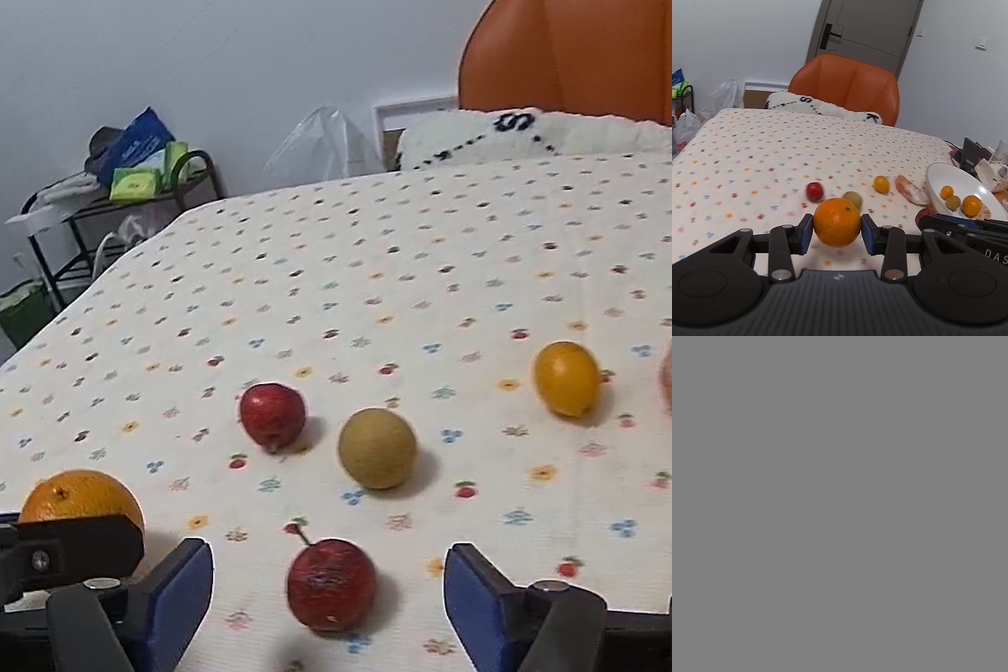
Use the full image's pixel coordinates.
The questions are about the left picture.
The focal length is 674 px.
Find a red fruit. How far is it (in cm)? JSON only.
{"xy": [332, 585], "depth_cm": 17.3}
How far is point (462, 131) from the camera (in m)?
0.723
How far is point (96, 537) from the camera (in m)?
0.170
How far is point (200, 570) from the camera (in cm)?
12.5
